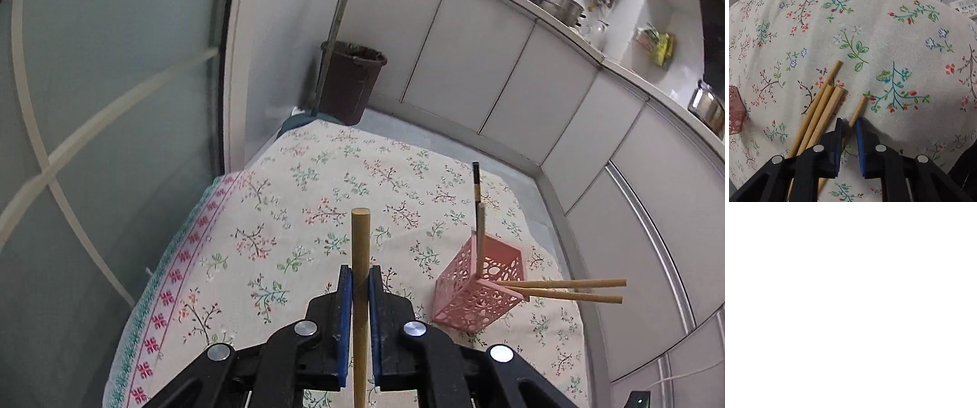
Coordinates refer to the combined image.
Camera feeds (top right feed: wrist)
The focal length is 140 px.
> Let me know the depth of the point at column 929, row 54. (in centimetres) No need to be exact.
10
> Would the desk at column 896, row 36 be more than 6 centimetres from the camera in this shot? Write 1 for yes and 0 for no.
1
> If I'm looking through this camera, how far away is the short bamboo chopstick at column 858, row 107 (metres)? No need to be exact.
0.12
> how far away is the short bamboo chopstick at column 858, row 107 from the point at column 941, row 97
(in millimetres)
77
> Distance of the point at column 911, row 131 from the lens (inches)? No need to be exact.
4
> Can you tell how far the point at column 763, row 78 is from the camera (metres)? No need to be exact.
0.16
